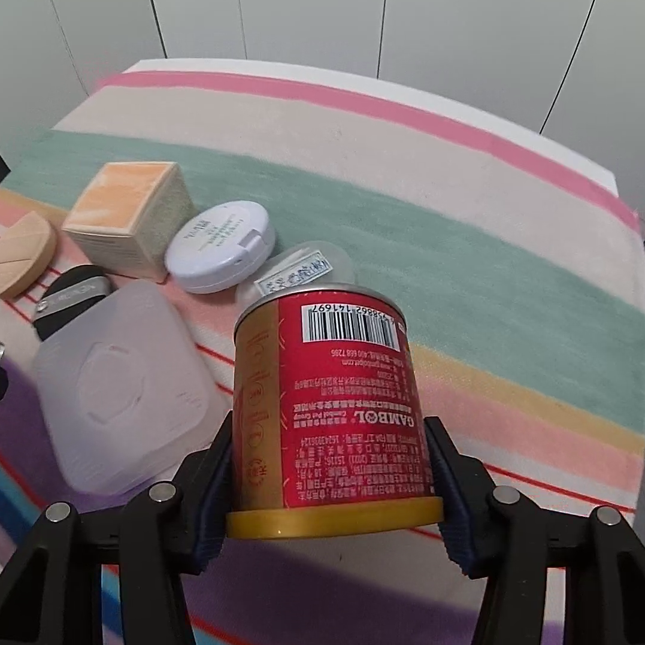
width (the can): 4.9cm
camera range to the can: 7.6cm
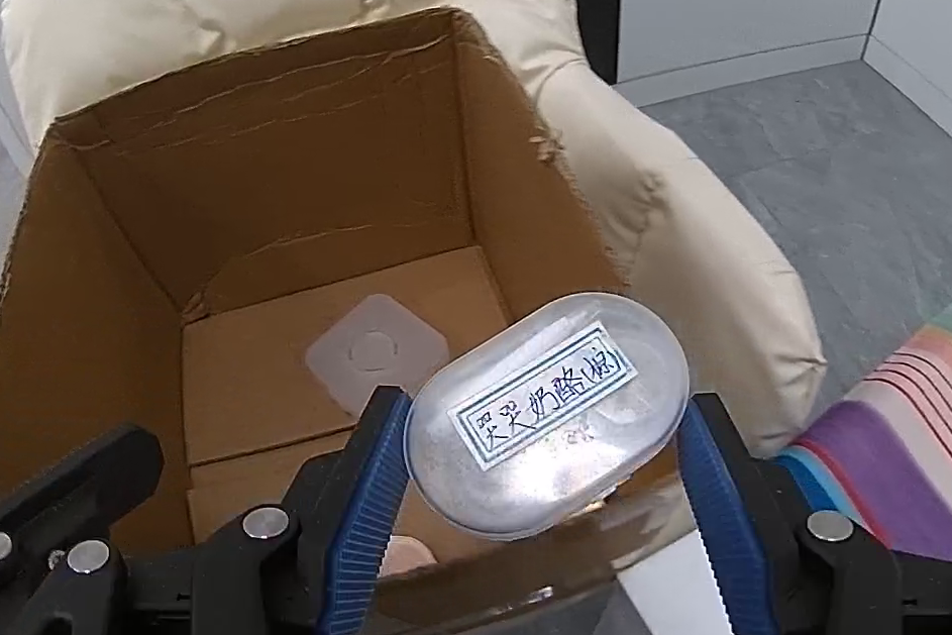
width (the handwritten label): 1.2cm
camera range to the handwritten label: 11.5cm
